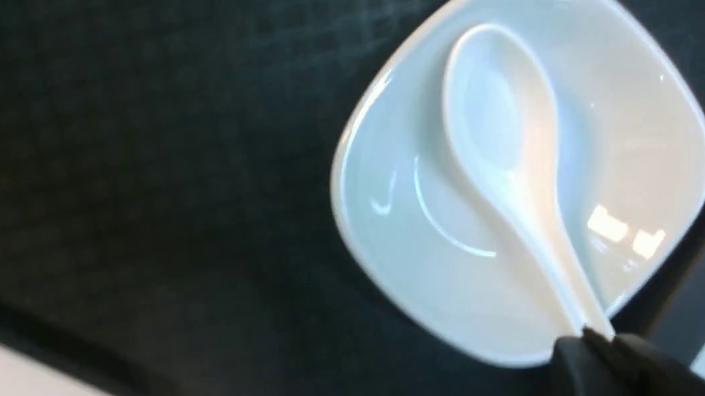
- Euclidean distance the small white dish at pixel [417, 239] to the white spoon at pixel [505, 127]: 5.5 cm
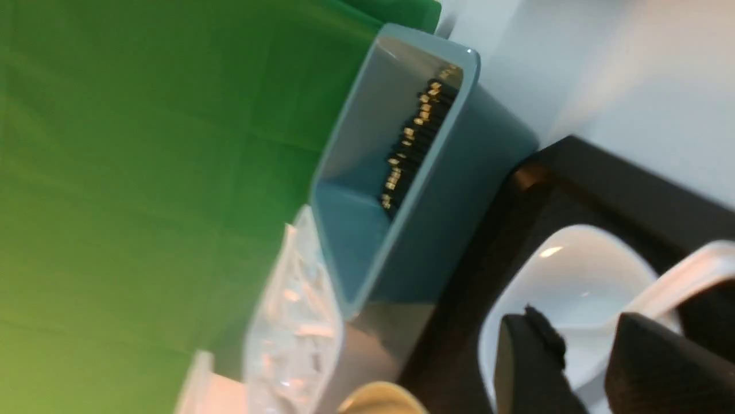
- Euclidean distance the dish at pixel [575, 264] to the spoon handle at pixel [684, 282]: 8.1 cm
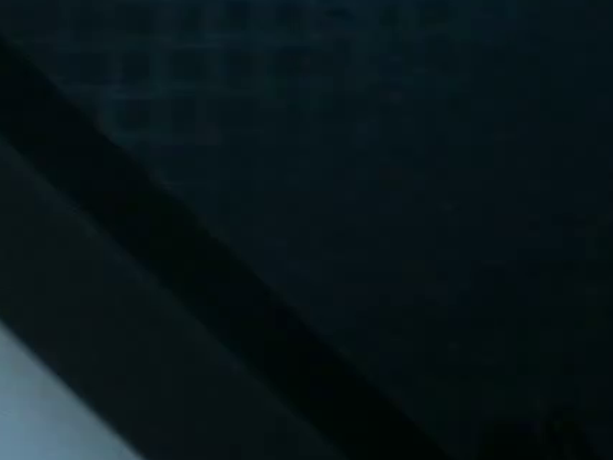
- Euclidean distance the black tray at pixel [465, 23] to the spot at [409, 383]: 7.4 cm
